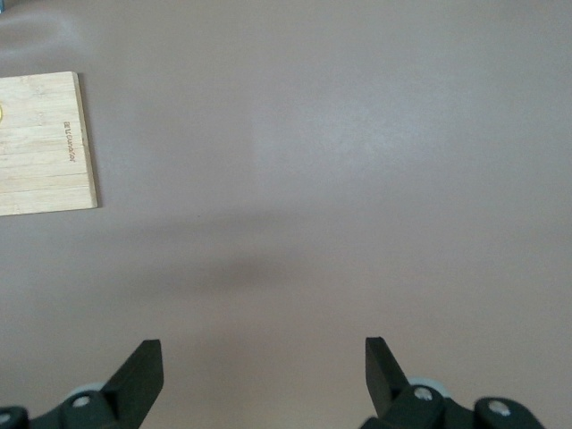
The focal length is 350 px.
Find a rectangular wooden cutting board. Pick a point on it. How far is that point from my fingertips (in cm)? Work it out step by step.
Where the fingertips would meet: pixel (265, 341), depth ≈ 16.4 cm
Rectangular wooden cutting board: pixel (46, 174), depth ≈ 61.1 cm
Ahead = object depth - fingertip depth = 61.1 - 16.4 = 44.7 cm
Right of the fingertips ≈ -42.0 cm
Down from the fingertips ≈ -13.3 cm
Distance = √(ahead² + right² + down²) = √(44.7² + (-42.0)² + (-13.3)²) = 62.8 cm
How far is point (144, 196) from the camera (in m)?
0.626
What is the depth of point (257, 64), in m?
0.586
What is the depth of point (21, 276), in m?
0.659
